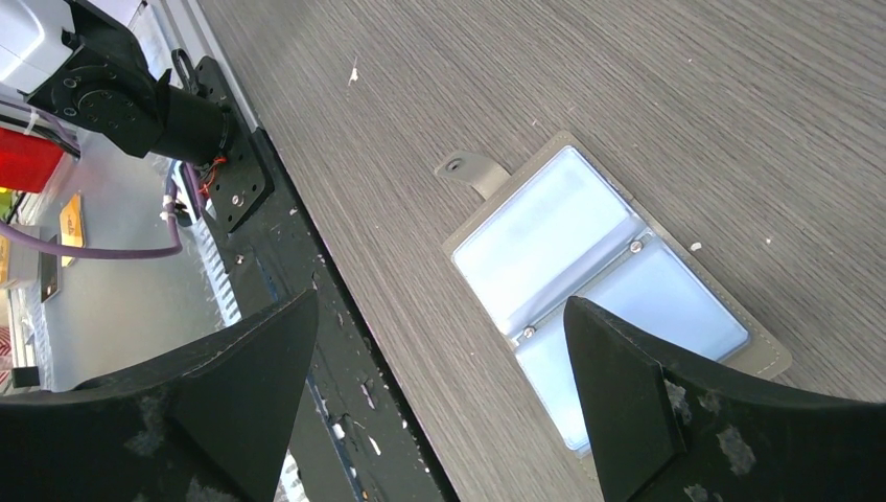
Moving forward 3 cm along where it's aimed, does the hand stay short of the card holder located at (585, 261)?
yes
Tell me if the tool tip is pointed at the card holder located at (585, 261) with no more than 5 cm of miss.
no
